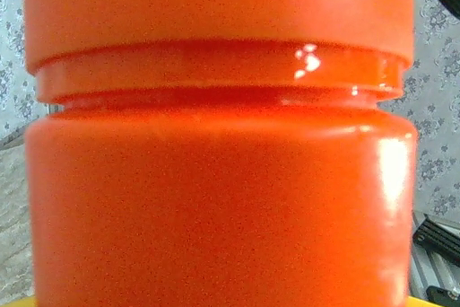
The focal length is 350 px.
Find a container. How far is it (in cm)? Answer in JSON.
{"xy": [221, 214], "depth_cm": 4.3}
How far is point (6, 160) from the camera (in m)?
0.587
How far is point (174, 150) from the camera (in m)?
0.043
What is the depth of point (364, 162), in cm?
4.5
